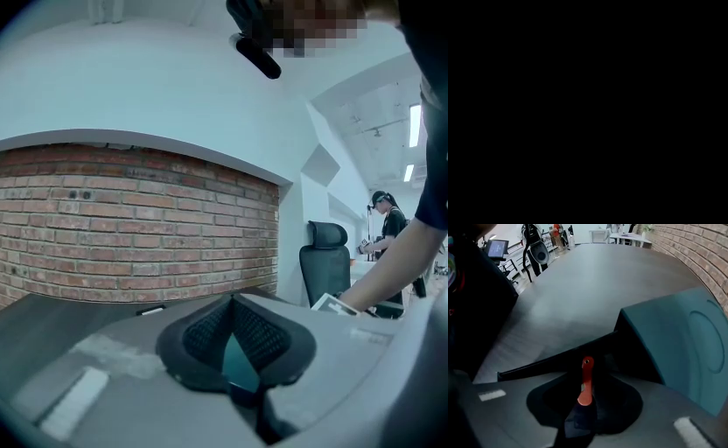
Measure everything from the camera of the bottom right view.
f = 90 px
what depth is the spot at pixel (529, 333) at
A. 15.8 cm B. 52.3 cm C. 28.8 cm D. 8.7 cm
A
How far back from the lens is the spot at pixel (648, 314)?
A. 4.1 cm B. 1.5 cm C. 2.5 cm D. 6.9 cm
D
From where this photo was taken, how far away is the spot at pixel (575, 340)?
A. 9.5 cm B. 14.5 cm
B
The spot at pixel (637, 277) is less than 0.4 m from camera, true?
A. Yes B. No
A
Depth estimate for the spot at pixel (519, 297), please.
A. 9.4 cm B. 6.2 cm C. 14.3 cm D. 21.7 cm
D
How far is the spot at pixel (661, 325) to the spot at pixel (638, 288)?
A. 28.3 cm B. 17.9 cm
B
